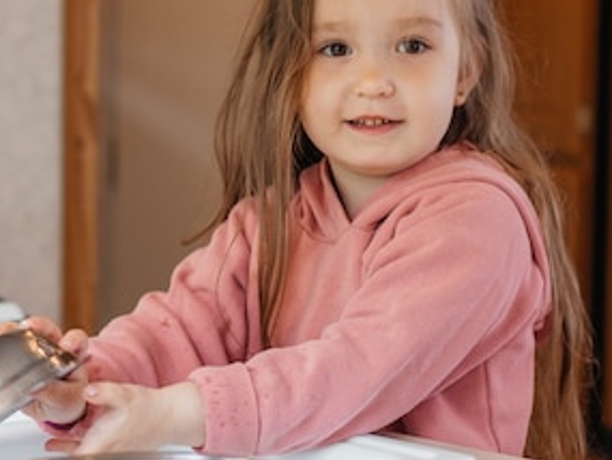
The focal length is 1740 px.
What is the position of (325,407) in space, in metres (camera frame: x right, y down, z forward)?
(0.01, 0.12, 1.17)

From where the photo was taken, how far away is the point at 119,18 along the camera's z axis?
3.48 m

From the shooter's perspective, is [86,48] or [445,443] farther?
[86,48]

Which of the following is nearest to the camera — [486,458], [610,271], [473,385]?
[486,458]

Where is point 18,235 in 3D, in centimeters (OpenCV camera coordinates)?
(-42, 1, 252)

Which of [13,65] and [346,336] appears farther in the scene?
[13,65]

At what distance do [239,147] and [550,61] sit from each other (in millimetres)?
1964

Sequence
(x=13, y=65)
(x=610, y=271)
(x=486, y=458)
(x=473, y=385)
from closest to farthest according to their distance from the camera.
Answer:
(x=486, y=458)
(x=473, y=385)
(x=13, y=65)
(x=610, y=271)

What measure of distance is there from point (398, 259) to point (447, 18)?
23 cm

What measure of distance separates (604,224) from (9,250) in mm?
1212

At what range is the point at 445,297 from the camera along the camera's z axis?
126cm

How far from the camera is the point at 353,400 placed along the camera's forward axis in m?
1.18

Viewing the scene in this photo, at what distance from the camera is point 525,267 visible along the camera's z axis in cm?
132

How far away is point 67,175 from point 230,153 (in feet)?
3.36

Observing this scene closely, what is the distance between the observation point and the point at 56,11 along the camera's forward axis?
250cm

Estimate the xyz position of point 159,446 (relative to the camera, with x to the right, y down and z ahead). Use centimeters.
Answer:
(-9, 14, 113)

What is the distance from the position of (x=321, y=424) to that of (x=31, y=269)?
142 centimetres

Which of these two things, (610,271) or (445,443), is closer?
(445,443)

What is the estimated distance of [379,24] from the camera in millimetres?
1392

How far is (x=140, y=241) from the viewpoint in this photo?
3.51 meters

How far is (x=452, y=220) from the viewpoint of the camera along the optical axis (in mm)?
1304

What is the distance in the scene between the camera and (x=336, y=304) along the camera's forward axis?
1.40 meters

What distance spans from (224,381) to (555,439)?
1.57ft
